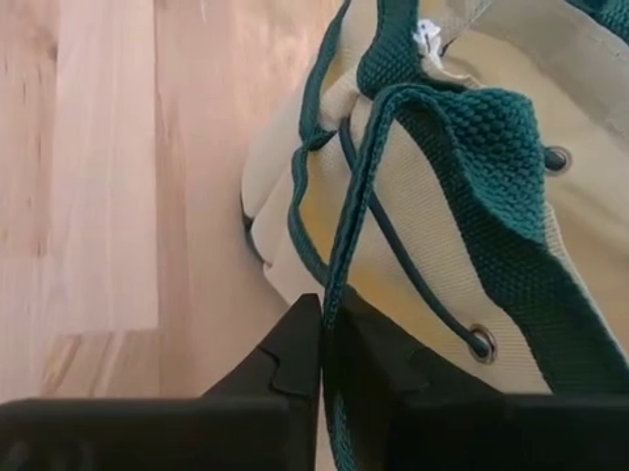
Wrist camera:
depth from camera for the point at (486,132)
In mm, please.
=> About 93 mm.
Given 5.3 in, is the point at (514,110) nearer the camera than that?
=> Yes.
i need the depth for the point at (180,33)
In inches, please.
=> About 9 in.
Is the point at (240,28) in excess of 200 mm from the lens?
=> Yes.
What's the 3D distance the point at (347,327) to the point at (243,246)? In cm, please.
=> About 13 cm.
